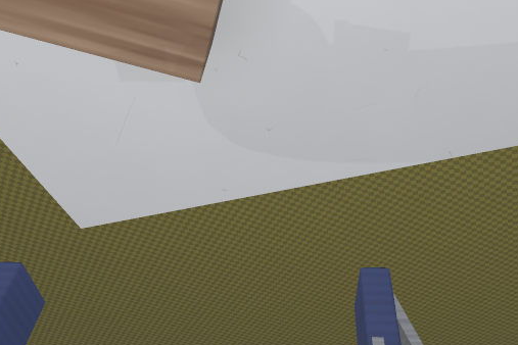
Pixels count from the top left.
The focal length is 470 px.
Q1. lateral offset of the surface at [358, 92] from the gripper fingers? Answer in millimeters.
A1. Right: 57 mm.

Q2. What distance along the pointing axis separates the jaws from the surface at [358, 92]? Answer in millimeters.
A2. 170 mm.

